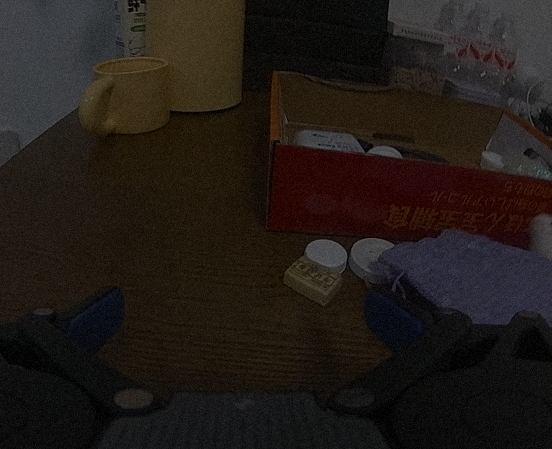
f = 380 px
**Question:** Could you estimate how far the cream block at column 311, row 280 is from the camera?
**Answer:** ~22.6 centimetres

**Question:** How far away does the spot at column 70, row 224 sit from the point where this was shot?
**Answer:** ~26.2 centimetres

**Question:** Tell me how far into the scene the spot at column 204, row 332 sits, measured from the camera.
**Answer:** ~19.9 centimetres

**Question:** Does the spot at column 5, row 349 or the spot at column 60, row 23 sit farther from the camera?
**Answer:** The spot at column 60, row 23

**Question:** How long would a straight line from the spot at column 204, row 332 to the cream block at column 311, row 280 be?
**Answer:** ~7.1 centimetres

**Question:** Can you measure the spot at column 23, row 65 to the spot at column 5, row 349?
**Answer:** ~87.4 centimetres

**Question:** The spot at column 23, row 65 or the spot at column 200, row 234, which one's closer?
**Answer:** The spot at column 200, row 234

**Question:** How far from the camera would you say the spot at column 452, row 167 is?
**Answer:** ~24.2 centimetres

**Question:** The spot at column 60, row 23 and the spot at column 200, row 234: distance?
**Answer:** ~68.2 centimetres

